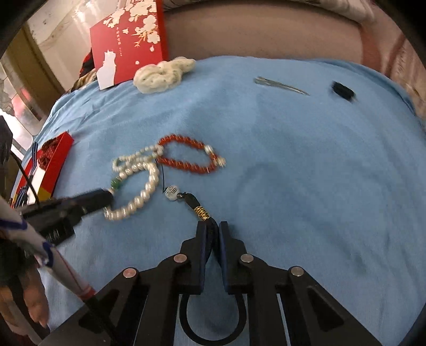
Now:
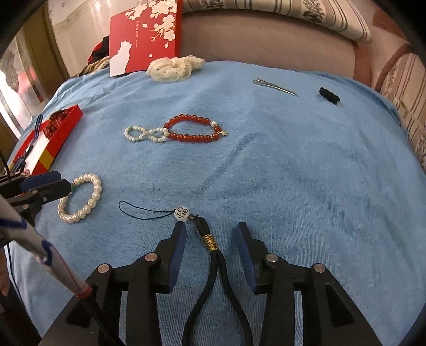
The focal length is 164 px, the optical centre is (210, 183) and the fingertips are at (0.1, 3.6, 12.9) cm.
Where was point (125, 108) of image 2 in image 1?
[111, 134]
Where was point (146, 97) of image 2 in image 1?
[133, 116]
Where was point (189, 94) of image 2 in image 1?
[179, 108]
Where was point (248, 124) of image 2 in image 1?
[250, 147]
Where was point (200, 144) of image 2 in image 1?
[197, 178]
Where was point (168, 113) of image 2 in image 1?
[157, 137]
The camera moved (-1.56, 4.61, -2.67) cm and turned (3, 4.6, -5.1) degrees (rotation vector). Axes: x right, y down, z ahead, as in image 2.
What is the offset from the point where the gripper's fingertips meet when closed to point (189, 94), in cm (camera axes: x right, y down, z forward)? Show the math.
In image 1: (179, 108)
Lens distortion: too large to triangulate
Depth by eye ≈ 22.8 cm
Right of the camera ≈ -3.3 cm
Down from the camera ≈ -13.9 cm
From the fingertips = (right, down, depth) − fingertips = (-3.3, -13.9, 22.8) − (0.1, 3.6, 12.9) = (-3.4, -17.5, 9.9) cm
If I closed now, would that point be between the fingertips? no
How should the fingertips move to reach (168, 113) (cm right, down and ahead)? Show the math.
In image 1: (157, 137)
Lens distortion: too large to triangulate
Depth by eye ≈ 20.5 cm
Right of the camera ≈ -5.7 cm
Down from the camera ≈ -9.5 cm
From the fingertips = (right, down, depth) − fingertips = (-5.7, -9.5, 20.5) − (0.1, 3.6, 12.9) = (-5.8, -13.1, 7.6) cm
If I closed now, would that point be between the fingertips? no
